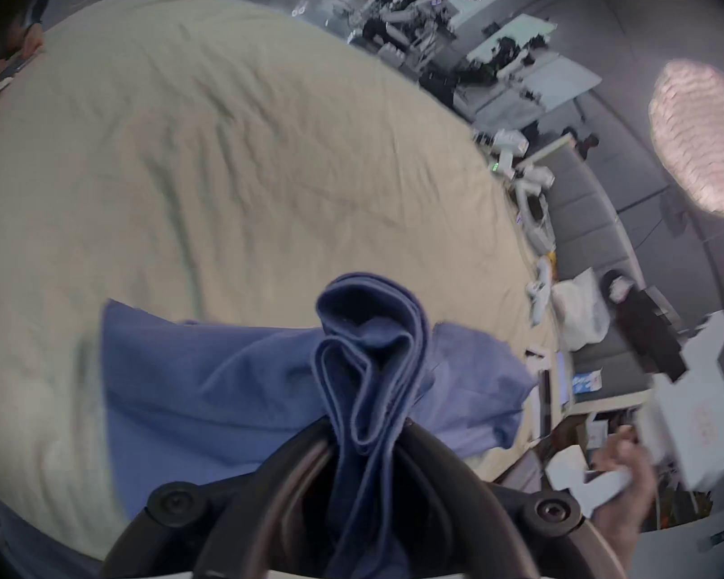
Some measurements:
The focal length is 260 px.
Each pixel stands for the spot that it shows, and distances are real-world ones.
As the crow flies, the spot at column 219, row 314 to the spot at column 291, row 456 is 14 centimetres.
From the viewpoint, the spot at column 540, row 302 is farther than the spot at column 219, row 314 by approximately 37 centimetres.
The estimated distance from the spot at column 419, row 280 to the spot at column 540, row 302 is 44 centimetres.
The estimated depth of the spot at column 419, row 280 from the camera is 32 centimetres.
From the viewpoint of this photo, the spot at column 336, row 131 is 34 centimetres away.
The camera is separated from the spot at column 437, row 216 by 41 centimetres.
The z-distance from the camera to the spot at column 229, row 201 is 21 centimetres.
